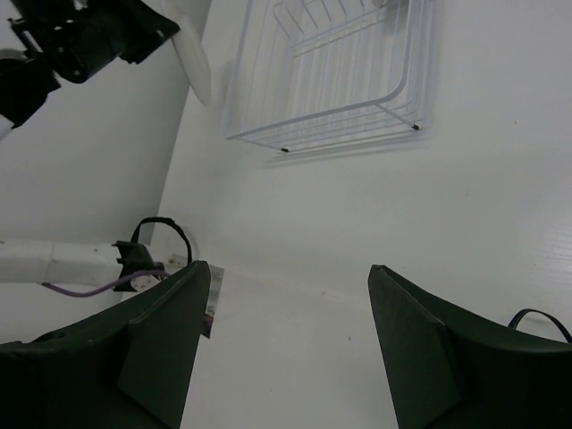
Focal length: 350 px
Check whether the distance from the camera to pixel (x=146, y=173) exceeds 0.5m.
yes
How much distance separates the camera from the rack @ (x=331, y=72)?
about 58cm
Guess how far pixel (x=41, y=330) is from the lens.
about 83cm
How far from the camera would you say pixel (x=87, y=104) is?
about 85cm
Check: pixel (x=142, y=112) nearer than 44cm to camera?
no
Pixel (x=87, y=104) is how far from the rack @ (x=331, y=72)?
about 63cm
